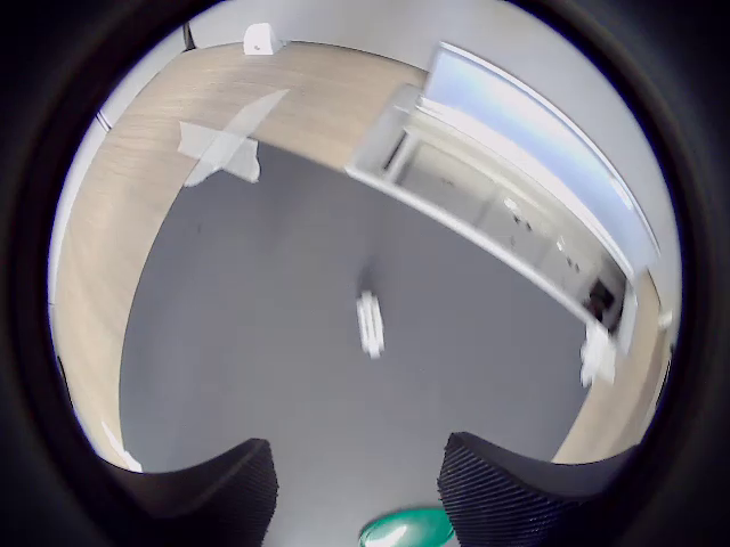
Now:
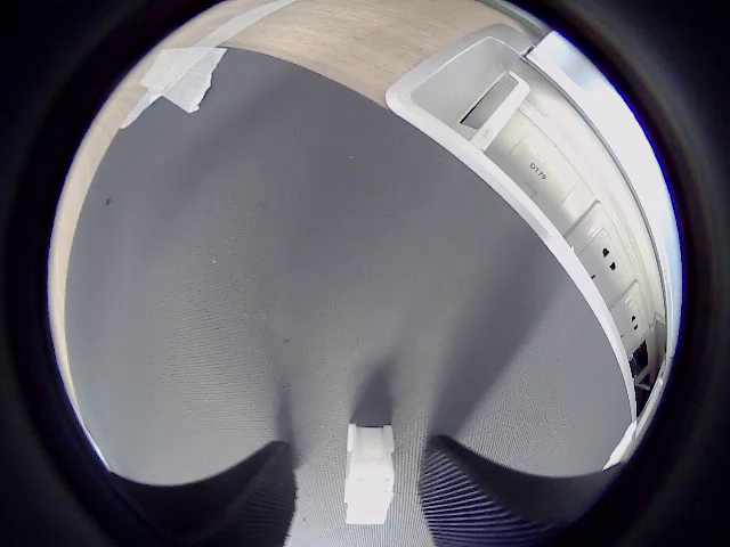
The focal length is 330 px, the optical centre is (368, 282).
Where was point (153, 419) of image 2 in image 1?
[241, 346]
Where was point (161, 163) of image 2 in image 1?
[242, 205]
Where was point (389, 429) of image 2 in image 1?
[375, 297]
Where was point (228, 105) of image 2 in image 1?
[274, 176]
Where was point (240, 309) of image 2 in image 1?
[301, 259]
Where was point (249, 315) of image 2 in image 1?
[305, 260]
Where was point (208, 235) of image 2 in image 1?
[281, 233]
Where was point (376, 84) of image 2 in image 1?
[338, 160]
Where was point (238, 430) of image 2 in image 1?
[302, 321]
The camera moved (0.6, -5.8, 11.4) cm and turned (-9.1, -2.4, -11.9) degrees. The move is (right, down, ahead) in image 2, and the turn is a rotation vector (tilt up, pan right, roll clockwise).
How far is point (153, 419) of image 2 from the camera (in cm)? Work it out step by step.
Match in image 1: (241, 346)
Lens distortion: too large to triangulate
Depth ≈ 7.6 cm
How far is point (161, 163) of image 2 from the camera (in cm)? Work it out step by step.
Match in image 1: (242, 205)
Lens distortion: too large to triangulate
Depth ≈ 7.1 cm
